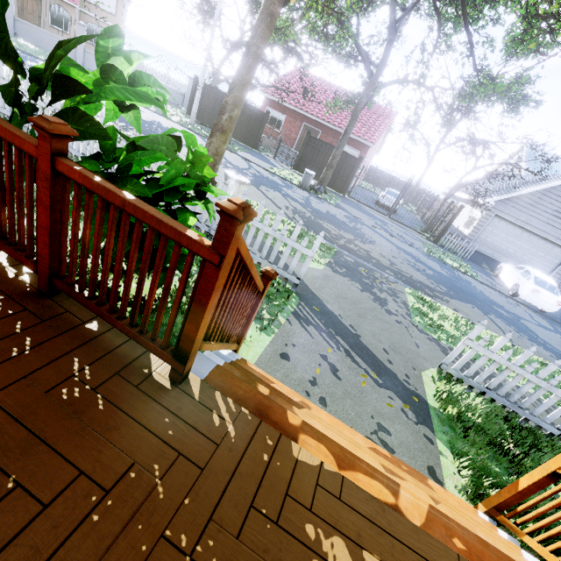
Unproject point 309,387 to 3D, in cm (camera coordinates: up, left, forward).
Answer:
(-123, -34, 321)

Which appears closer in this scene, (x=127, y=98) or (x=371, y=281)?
(x=127, y=98)

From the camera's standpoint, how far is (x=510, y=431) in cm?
402

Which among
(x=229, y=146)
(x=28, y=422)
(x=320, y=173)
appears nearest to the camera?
(x=28, y=422)

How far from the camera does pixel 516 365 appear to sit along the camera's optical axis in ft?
14.0

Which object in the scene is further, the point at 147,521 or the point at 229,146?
the point at 229,146

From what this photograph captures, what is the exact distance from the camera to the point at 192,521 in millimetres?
1212

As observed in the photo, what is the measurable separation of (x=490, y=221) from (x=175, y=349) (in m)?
22.3

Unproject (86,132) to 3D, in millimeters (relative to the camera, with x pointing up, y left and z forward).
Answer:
(866, 1139, 1646)

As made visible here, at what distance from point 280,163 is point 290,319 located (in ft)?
59.0

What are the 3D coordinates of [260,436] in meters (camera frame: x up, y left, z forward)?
(-0.92, 0.12, 1.65)

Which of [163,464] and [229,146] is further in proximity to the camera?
[229,146]

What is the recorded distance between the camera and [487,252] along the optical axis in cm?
1889

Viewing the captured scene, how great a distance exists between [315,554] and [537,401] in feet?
21.5

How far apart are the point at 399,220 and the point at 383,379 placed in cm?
1815

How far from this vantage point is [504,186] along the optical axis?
20469 mm

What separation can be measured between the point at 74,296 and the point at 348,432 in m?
2.44

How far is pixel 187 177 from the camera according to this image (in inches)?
112

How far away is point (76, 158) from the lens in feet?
19.2

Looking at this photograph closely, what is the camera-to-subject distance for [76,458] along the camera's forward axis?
123cm

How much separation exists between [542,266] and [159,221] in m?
24.2

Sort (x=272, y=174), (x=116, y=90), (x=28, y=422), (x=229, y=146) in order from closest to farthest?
(x=28, y=422), (x=116, y=90), (x=272, y=174), (x=229, y=146)

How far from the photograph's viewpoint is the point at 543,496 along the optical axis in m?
2.26
